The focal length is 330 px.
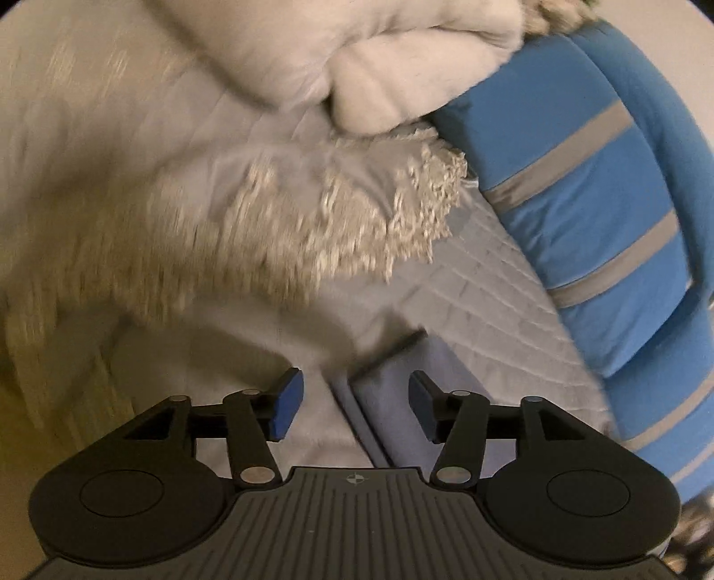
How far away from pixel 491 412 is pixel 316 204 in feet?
0.619

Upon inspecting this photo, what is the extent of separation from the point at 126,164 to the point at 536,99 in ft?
1.695

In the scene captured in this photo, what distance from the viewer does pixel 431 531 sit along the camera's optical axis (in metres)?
0.045

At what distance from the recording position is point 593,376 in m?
0.514

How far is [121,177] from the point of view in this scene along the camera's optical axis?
15.5 cm

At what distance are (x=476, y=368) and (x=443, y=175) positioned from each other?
0.260m

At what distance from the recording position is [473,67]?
1.128 feet

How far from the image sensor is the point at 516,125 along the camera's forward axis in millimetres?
398

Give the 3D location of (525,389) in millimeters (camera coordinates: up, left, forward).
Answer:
(-105, -205, 349)

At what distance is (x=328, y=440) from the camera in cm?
17.7

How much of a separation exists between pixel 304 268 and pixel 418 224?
174 mm

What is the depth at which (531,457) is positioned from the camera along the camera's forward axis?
0.062 meters

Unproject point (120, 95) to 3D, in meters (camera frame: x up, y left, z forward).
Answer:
(0.156, 0.176, 0.167)

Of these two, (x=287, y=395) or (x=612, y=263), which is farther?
(x=612, y=263)

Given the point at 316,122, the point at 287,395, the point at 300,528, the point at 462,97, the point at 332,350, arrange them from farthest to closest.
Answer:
the point at 462,97 → the point at 316,122 → the point at 332,350 → the point at 287,395 → the point at 300,528

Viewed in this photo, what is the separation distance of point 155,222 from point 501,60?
1.653 ft

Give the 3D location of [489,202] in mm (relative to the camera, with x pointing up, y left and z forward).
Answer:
(156, -216, 481)

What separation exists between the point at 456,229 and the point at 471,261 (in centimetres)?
4.6

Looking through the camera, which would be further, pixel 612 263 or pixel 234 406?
pixel 612 263

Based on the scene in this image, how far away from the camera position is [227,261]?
0.580 feet

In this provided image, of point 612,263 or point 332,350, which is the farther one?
point 612,263

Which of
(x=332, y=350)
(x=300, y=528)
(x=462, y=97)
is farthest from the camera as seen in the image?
(x=462, y=97)

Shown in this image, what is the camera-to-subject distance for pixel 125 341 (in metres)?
0.138
